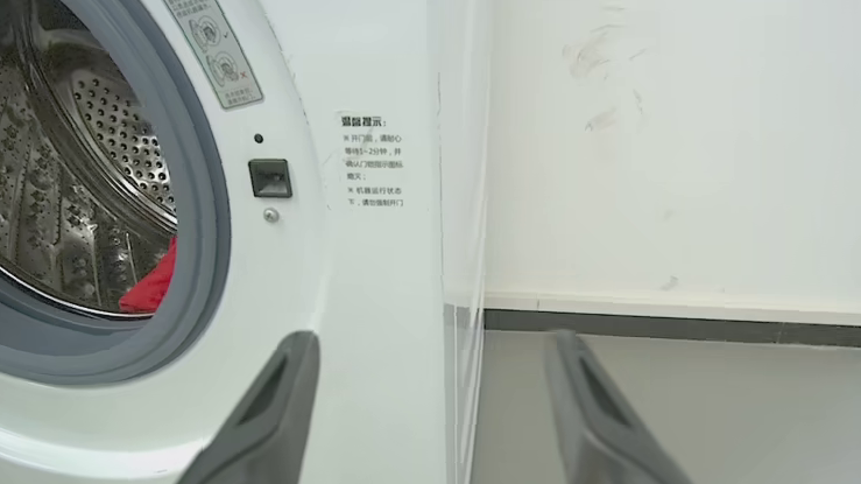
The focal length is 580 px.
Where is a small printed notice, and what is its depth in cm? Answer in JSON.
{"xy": [372, 168], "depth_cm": 29.6}
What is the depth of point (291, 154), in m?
0.319
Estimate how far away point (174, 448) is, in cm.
46.4
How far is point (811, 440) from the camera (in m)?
0.786
